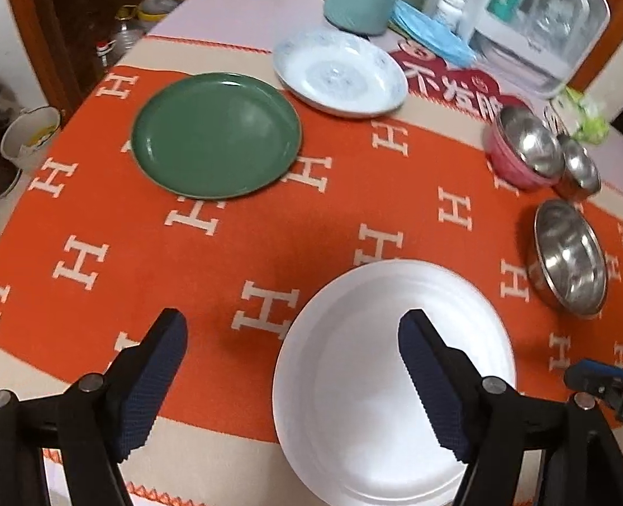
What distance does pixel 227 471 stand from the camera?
0.22m

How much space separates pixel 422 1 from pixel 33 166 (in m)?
1.38

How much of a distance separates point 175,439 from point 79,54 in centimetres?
142.9

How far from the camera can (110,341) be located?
23.5 cm

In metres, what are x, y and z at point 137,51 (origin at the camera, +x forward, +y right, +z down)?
(0.370, -0.239, -0.275)

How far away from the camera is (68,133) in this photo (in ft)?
0.98

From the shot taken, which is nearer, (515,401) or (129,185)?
(515,401)

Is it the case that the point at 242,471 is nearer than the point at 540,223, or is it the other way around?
the point at 242,471

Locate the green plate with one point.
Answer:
(216,135)

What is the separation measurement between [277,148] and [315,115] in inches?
3.09

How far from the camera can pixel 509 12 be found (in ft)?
1.39

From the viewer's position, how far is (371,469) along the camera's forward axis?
0.771 feet

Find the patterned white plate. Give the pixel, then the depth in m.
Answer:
(339, 74), 0.407 m

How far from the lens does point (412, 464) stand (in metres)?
0.24

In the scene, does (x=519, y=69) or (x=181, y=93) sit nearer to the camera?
(x=181, y=93)

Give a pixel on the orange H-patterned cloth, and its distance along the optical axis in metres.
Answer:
[236, 249], 0.289 metres

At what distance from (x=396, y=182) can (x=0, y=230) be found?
4.504ft

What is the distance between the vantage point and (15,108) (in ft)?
2.89

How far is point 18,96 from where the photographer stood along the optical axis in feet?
2.82

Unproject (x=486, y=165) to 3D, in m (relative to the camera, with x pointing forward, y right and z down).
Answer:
(0.404, 0.234, -0.111)
